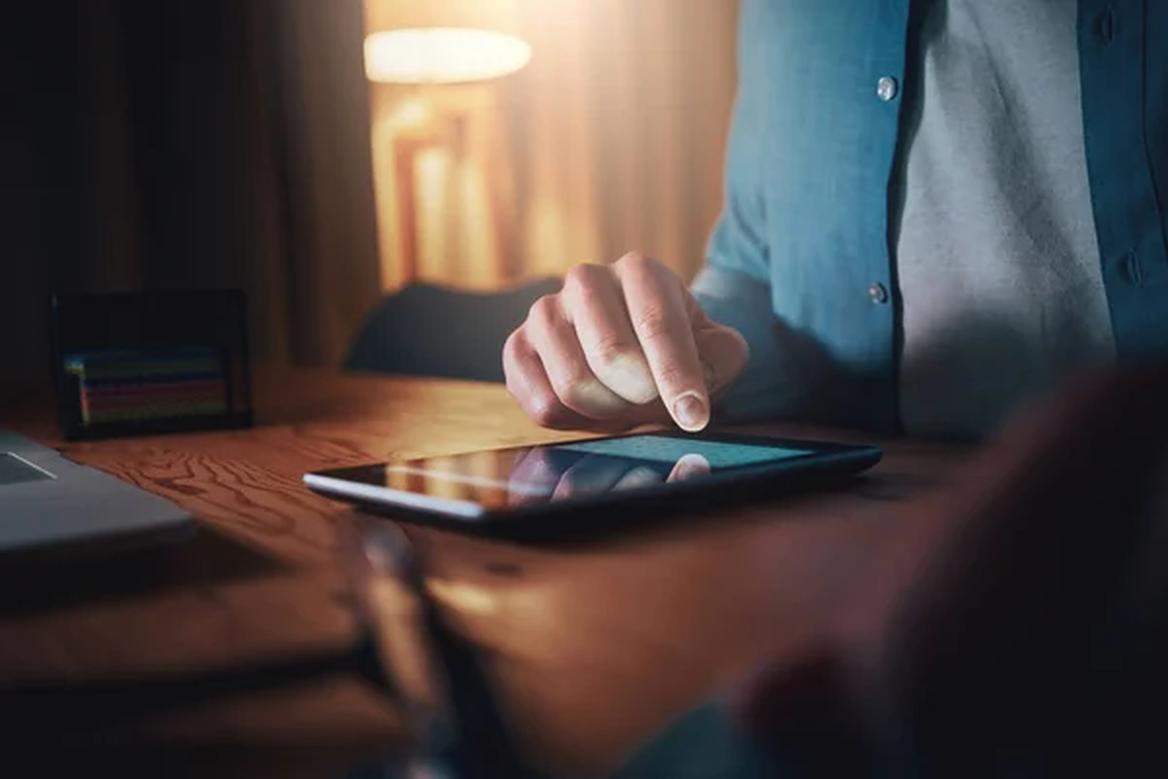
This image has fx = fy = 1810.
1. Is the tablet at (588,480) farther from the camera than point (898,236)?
no
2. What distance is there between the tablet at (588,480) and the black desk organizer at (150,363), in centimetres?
Around 40.5 cm, point to point.
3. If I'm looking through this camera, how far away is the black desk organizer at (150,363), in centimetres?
102.1 cm from the camera.
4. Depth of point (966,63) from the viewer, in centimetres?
Depth: 104.6 cm.
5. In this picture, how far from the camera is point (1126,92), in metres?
Somewhere near 0.951 m.
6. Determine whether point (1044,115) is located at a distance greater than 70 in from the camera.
no
